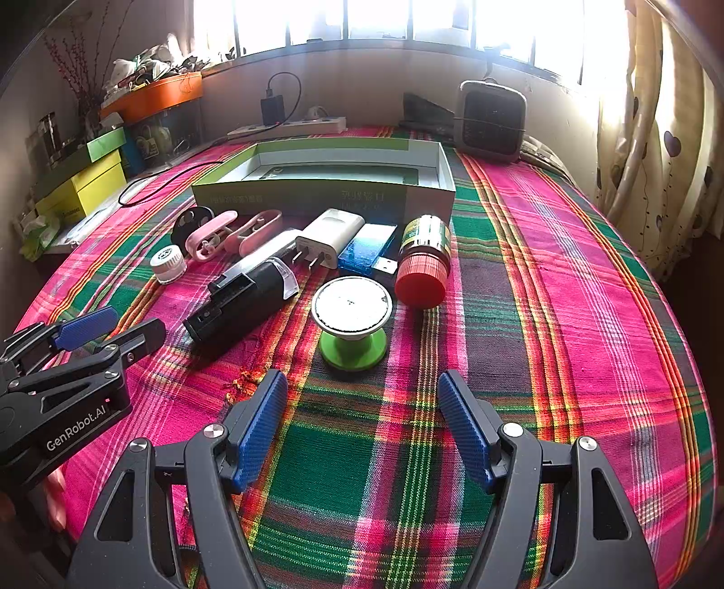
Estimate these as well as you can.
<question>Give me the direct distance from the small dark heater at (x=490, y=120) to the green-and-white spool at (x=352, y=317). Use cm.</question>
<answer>41.4</answer>
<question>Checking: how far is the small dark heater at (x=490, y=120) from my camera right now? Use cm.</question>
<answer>32.7</answer>
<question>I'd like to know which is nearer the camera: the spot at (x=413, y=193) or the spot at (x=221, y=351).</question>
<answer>spot at (x=221, y=351)</answer>
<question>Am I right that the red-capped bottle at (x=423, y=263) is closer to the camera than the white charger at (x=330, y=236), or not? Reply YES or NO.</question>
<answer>YES</answer>
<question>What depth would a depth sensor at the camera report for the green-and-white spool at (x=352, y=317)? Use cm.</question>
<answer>11.1</answer>
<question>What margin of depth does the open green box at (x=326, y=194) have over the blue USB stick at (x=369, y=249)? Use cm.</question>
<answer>3.6</answer>
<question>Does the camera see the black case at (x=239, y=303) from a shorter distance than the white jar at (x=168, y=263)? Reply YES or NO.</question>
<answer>YES</answer>
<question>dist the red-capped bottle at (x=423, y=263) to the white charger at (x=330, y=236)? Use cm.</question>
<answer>6.4</answer>
